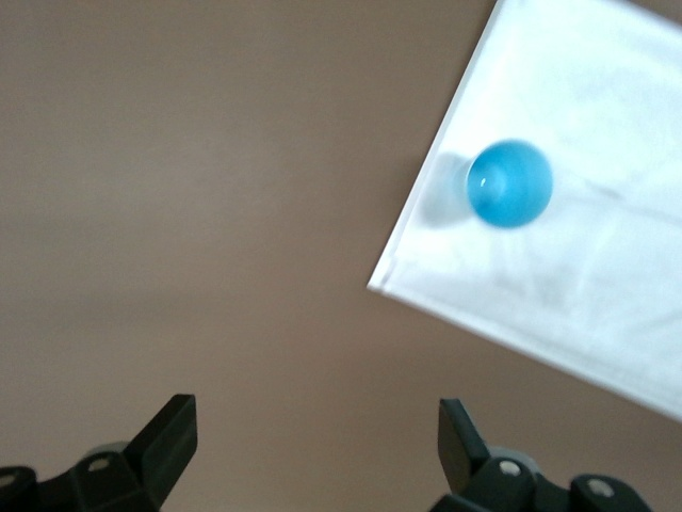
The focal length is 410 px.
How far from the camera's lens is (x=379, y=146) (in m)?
0.437

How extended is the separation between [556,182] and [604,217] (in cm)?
6.5

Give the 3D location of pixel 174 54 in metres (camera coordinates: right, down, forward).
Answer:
(-0.176, -0.213, 0.425)

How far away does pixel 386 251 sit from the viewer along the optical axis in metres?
0.453

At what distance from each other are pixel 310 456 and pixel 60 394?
0.308 m

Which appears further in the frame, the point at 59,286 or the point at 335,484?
the point at 335,484

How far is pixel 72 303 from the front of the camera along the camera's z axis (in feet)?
1.541

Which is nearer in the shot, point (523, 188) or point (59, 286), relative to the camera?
point (523, 188)

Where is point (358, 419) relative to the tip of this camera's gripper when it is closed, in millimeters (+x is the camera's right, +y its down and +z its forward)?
(27, 126, 324)

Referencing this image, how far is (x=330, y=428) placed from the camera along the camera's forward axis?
49.0 centimetres

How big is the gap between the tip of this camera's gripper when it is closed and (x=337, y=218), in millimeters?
306

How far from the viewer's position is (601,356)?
1.530 ft

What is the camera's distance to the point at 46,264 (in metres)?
0.463

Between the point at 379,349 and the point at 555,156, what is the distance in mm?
282

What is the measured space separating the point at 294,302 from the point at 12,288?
0.324 meters

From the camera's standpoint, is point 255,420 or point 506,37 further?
point 255,420

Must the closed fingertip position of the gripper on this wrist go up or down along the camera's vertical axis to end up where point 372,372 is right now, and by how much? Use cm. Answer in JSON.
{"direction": "down", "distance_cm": 6.8}

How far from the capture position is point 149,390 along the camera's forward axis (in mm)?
486

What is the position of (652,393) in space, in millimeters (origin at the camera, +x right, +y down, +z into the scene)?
(355, 153, 472)

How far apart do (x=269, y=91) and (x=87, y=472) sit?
400 mm

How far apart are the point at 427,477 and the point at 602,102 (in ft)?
1.520

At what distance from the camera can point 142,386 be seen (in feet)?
1.591

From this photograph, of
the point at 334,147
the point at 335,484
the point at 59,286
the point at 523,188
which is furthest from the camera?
the point at 335,484

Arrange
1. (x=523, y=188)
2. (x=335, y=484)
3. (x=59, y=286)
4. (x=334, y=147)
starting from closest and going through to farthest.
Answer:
(x=523, y=188), (x=334, y=147), (x=59, y=286), (x=335, y=484)

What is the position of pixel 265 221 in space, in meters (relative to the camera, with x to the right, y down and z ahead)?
(-0.086, -0.043, 0.452)

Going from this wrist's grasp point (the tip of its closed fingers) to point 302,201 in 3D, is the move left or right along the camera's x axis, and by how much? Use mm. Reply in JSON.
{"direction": "left", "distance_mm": 35}

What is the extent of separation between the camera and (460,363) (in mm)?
475
